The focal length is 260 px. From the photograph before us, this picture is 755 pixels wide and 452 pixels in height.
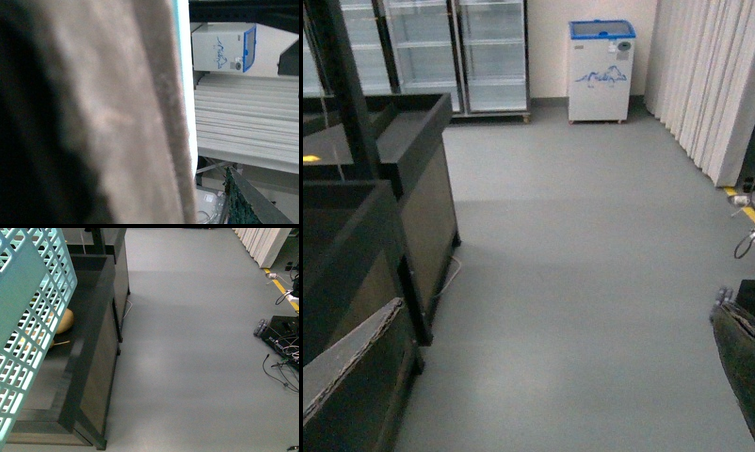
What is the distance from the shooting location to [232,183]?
0.088 m

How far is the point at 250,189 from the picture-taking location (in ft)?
0.266

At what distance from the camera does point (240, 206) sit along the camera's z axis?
3.16 inches

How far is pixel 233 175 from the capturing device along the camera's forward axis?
0.292 feet
